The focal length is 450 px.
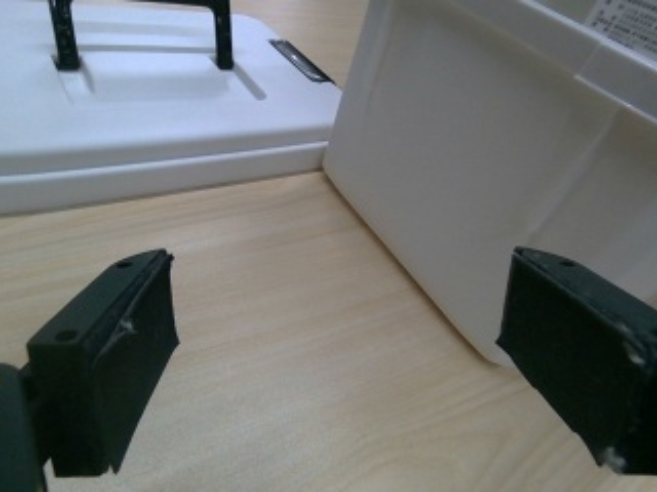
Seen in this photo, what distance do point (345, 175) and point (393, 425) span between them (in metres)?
0.132

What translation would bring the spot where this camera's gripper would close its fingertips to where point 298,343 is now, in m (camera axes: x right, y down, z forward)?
(-0.014, 0.032, 0.069)

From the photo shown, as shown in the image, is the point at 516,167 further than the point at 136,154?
No

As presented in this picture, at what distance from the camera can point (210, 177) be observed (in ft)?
0.752

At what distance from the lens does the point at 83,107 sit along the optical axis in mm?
203

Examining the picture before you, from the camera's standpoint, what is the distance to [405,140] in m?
0.206

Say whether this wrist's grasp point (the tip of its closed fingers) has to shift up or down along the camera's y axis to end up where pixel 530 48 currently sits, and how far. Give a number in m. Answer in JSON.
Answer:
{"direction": "up", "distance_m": 0.073}

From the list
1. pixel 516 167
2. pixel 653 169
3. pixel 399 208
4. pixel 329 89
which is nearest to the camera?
pixel 653 169

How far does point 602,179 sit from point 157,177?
182 millimetres

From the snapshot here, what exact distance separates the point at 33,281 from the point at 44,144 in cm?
5.8

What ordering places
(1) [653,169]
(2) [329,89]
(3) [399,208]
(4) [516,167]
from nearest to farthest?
(1) [653,169] < (4) [516,167] < (3) [399,208] < (2) [329,89]

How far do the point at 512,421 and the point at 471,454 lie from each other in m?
0.028

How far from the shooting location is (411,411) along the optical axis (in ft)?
0.583

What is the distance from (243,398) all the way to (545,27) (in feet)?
0.526

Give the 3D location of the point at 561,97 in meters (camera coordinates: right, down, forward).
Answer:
(0.075, -0.048, 0.149)

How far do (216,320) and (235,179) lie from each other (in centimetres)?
9.1

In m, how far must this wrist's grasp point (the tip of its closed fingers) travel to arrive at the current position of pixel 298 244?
0.110

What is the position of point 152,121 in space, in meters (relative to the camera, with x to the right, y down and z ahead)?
(-0.086, -0.061, 0.211)

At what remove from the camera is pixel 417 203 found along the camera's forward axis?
21.0cm

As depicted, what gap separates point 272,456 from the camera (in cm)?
14.9

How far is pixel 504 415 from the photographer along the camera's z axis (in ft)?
0.623

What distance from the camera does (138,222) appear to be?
201 mm

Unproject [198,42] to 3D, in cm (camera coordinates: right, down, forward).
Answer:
(-8.7, -13.6, 29.0)

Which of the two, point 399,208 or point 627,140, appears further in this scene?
point 399,208

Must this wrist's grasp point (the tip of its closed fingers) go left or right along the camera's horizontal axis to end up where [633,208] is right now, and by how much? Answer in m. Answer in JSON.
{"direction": "right", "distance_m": 0.092}

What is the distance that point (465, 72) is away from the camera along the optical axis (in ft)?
0.571
